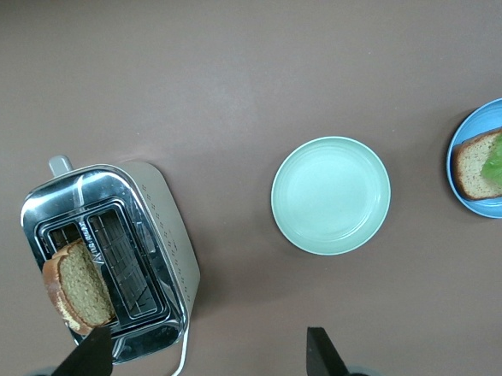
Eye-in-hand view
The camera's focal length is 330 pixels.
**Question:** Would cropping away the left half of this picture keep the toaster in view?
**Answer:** no

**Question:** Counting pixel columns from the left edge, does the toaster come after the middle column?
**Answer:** no

